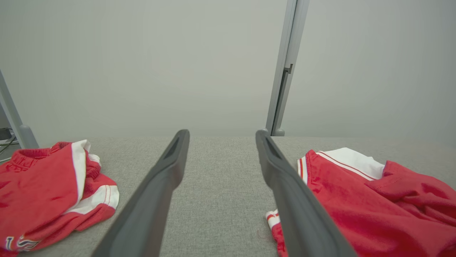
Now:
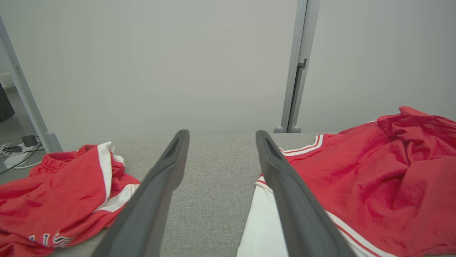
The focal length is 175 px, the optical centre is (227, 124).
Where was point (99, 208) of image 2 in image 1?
[69, 210]
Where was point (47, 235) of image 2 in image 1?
[10, 238]
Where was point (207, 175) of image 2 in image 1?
[187, 177]
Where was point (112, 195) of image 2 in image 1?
[84, 196]
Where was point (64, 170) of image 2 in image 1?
[34, 169]
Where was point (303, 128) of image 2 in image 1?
[286, 131]
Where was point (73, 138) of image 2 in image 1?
[50, 133]
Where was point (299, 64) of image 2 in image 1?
[285, 68]
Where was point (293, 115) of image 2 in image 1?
[278, 118]
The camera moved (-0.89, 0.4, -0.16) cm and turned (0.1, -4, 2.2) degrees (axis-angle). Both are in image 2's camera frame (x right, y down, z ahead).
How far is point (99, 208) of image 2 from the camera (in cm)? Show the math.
Same point in image 1: (69, 210)
Lens distortion: too large to triangulate
Depth ~ 21.1 cm
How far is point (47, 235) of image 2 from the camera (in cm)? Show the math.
Same point in image 1: (10, 238)
Lens distortion: too large to triangulate
Depth ~ 16.8 cm
